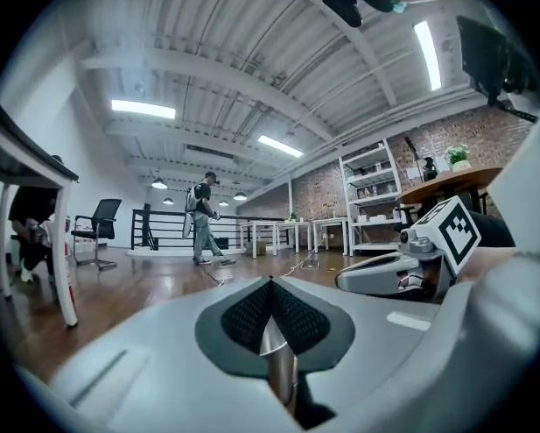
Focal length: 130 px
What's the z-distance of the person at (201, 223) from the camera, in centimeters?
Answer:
202.8 centimeters
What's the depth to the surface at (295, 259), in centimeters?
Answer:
235.6 centimeters
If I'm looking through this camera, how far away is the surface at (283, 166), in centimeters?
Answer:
425.2 centimeters
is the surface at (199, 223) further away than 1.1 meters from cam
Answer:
Yep
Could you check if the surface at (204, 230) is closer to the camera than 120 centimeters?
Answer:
Nope
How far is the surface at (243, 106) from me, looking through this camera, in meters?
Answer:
2.174 meters
